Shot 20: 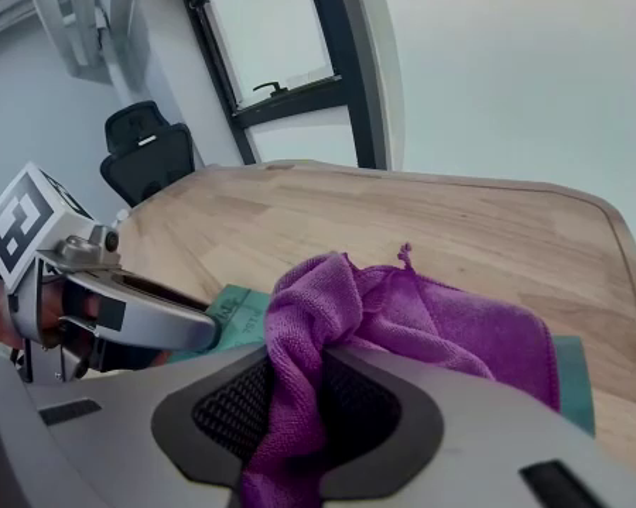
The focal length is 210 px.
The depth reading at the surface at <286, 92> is 29.9 inches.
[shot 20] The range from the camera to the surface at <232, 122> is 42.8 inches.
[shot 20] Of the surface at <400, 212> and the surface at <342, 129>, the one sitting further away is the surface at <342, 129>.
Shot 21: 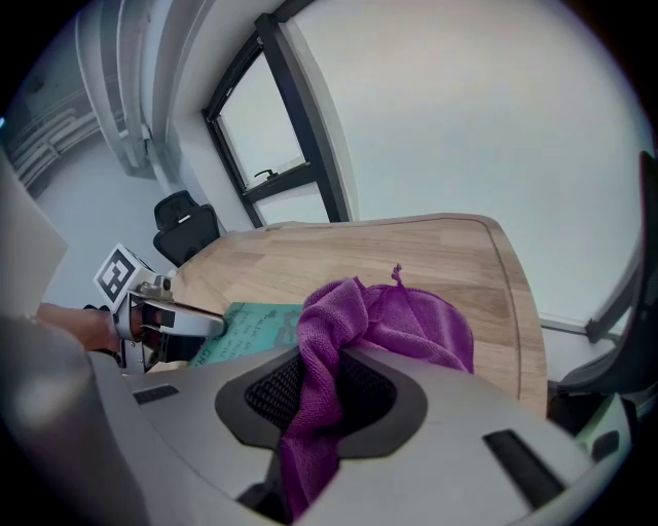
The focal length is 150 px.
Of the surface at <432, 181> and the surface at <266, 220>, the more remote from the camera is the surface at <266, 220>.
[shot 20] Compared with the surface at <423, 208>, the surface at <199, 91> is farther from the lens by 25.0 inches.
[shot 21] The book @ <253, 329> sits 6.1 inches from the camera.
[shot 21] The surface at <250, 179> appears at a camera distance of 40.6 inches.
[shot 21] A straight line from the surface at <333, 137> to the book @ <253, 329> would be 31.4 inches long.
